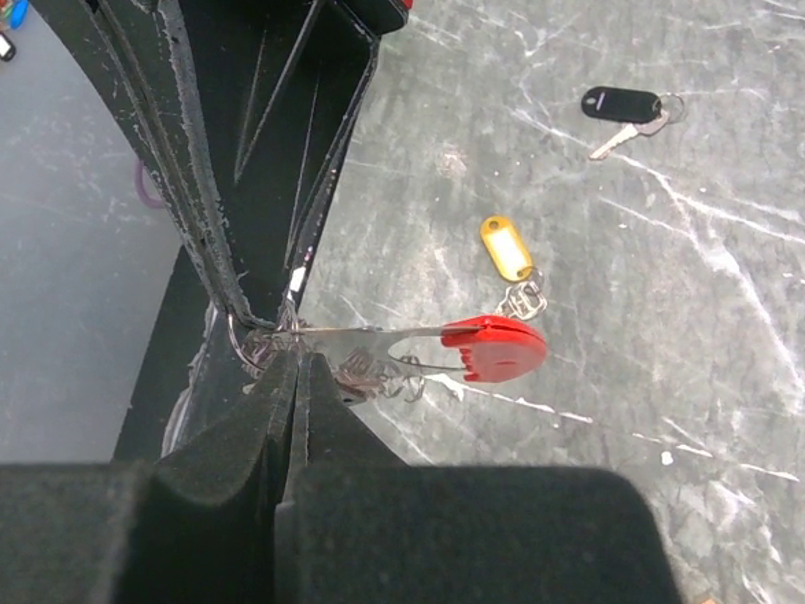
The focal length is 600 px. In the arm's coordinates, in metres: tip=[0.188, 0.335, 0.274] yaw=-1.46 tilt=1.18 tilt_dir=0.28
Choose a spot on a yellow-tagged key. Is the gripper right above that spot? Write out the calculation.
Yellow-tagged key: at (499, 235)
Spot straight below the gripper: (468, 423)
Offset right in the image ≈ 0.030 m
Offset up in the image ≈ 0.123 m
Image right, in the arm's axes = (cos(yaw), sin(yaw)) = (cos(-1.46), sin(-1.46)) = (0.111, -0.994)
Image up, in the arm's axes = (-sin(yaw), cos(yaw)) = (0.994, 0.111)
Move = offset right × image right + offset up × image up = 0.030 × (0.111, -0.994) + 0.123 × (0.994, 0.111) = (0.126, -0.016) m
Target = tip + move = (0.188, 0.335) + (0.126, -0.016) = (0.314, 0.319) m
Length of the move = √(0.126² + (-0.016)²) = 0.127 m
Lined up (within 0.02 m)? 0.127 ≥ 0.02, so no
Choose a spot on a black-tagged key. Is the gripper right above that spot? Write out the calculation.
Black-tagged key: at (617, 105)
Spot straight below the gripper: (468, 423)
Offset right in the image ≈ 0.113 m
Offset up in the image ≈ 0.205 m
Image right, in the arm's axes = (cos(yaw), sin(yaw)) = (cos(-1.46), sin(-1.46)) = (0.111, -0.994)
Image up, in the arm's axes = (-sin(yaw), cos(yaw)) = (0.994, 0.111)
Move = offset right × image right + offset up × image up = 0.113 × (0.111, -0.994) + 0.205 × (0.994, 0.111) = (0.216, -0.090) m
Target = tip + move = (0.188, 0.335) + (0.216, -0.090) = (0.404, 0.245) m
Length of the move = √(0.216² + (-0.090)²) = 0.234 m
Lined up (within 0.02 m)? 0.234 ≥ 0.02, so no
